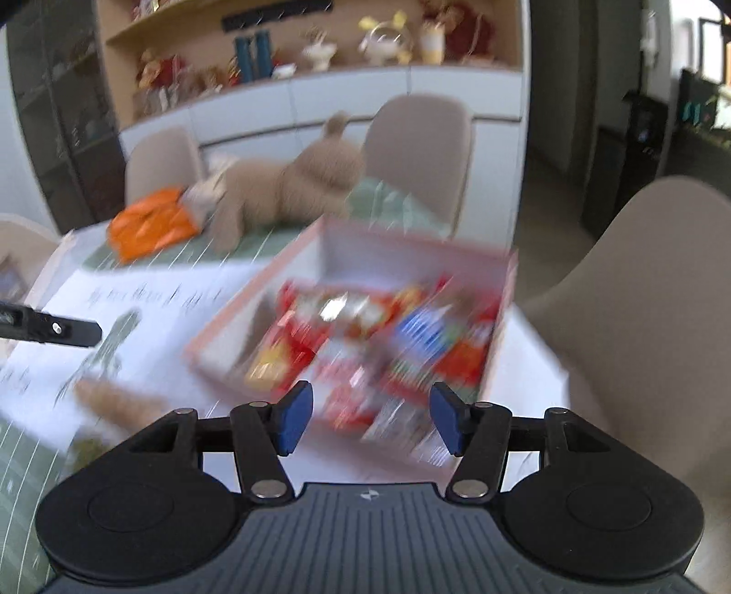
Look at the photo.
How far are point <140, 66> and point <245, 54> from each other? In centimetres, please. A rough figure will do. Say it as you would aloud.
Sixty-two centimetres.
Which sits in front relative to the camera, point <122, 94> or point <230, 320>?
Point <230, 320>.
Is point <466, 227> less than 86 centimetres out from the lens?
No.
Could you estimate how far point <245, 54> is from the camera? In centimetres, please. A rough figure will do. Say it as you would aloud.
One hundred centimetres.
